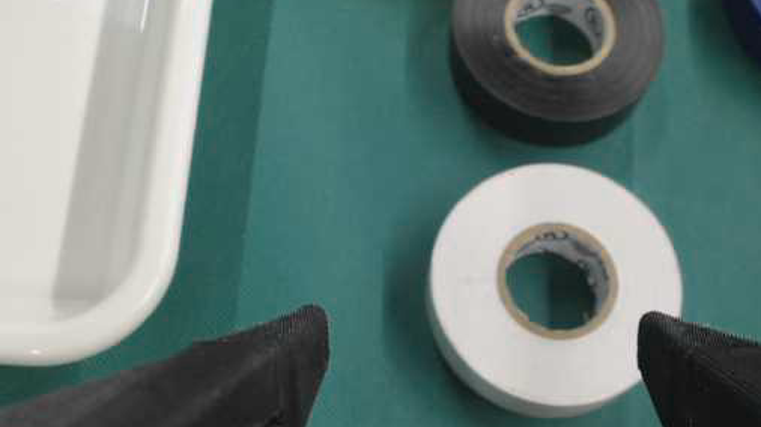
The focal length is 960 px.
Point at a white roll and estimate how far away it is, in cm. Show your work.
Location: (566, 211)
Endpoints: (484, 396), (613, 183)
Apparent span = sqrt((613 - 484)^2 + (396 - 183)^2) = 249 px
Actual span ≈ 7.8 cm
Distance from the camera = focal length * actual span / apparent span = 960 * 7.8 / 249 = 30.1 cm
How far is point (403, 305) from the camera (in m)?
0.29
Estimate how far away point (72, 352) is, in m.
0.23
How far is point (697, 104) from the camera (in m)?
0.33
